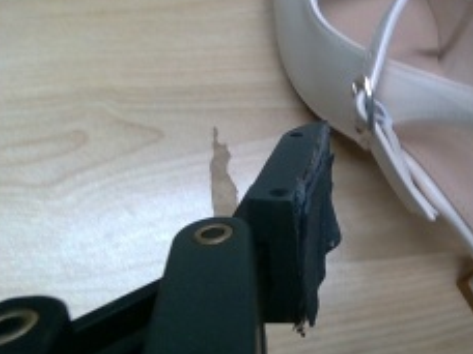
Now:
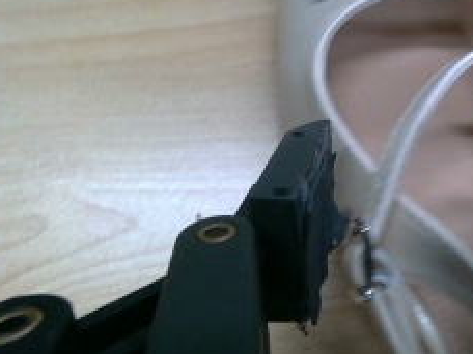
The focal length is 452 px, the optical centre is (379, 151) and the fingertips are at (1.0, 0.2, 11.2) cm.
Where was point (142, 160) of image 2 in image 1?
[164, 86]
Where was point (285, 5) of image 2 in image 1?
out of view
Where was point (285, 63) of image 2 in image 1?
[280, 3]
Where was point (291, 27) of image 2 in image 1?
out of view
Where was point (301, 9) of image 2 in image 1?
out of view
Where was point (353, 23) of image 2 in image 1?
out of view
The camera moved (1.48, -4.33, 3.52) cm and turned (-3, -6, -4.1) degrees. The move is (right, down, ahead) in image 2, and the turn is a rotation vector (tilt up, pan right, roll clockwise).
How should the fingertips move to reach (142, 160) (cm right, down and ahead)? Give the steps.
Same point in image 1: (164, 86)
Lens distortion: small
Corrected for the turn = (164, 86) rotated by (3, 6, 4.1) degrees = (223, 52)
Disparity in y = 52 - 160 = -108 px
Pixels from centre = 52 - 151 = -99 px
Depth = (focal length * move down - pixels from centre * move ahead) / disparity = (452 * (-4.33) - (-99) * 3.52) / (-108) = (-1957.16 - (-348.48)) / (-108) = -1608.68 / (-108) = 14.9 cm
Right of the camera = (x - centre x) * depth / focal length = (142 - 379) * 14.9 / 452 = -7.8 cm
Down from the camera = (y - centre y) * depth / focal length = (160 - 151) * 14.9 / 452 = 0.3 cm
Offset = (right, down, depth) - fingertips = (-7.8, 0.3, 14.9) - (1.0, 0.2, 11.2) = (-8.8, 0.1, 3.7) cm
Would the fingertips close on that exact spot? no
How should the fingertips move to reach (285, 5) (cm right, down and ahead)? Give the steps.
Same point in image 1: out of view, so can't triangulate
Estimated depth: about 15.5 cm
Right of the camera = (x - centre x) * depth / focal length = (285 - 379) * 15.5 / 452 = -3.2 cm
Down from the camera = (y - centre y) * depth / focal length = (5 - 151) * 15.5 / 452 = -5.0 cm
Offset = (right, down, depth) - fingertips = (-3.2, -5.0, 15.5) - (1.0, 0.2, 11.2) = (-4.2, -5.2, 4.3) cm
Would the fingertips close on that exact spot? no
